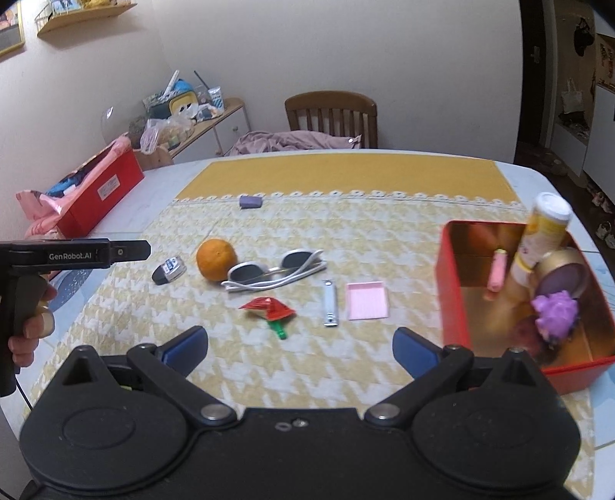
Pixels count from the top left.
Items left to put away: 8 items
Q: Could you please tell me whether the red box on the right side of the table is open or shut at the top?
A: The red box is open at the top.
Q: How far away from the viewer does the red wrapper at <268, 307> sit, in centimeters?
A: about 29.7cm
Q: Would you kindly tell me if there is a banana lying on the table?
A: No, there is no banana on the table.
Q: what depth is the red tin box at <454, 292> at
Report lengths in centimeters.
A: about 22.4cm
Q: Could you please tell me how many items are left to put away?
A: 8 items.
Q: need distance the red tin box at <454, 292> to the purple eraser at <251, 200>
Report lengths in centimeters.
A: about 36.5cm
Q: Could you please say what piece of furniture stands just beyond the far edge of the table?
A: A wooden chair.
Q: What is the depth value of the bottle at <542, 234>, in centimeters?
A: about 21.1cm
